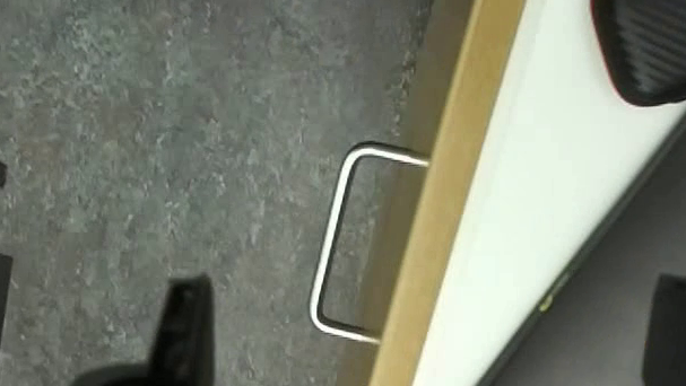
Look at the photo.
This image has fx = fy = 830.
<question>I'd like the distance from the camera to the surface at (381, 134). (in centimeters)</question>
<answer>About 118.3 cm.</answer>
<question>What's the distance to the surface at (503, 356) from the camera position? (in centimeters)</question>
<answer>About 50.6 cm.</answer>
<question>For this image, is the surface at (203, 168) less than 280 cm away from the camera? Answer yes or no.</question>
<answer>Yes.</answer>
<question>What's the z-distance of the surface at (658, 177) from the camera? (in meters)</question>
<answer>About 0.453 m.</answer>
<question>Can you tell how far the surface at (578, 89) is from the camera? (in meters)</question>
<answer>About 0.457 m.</answer>
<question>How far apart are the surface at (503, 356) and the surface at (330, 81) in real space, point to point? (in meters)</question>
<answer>About 0.713 m.</answer>
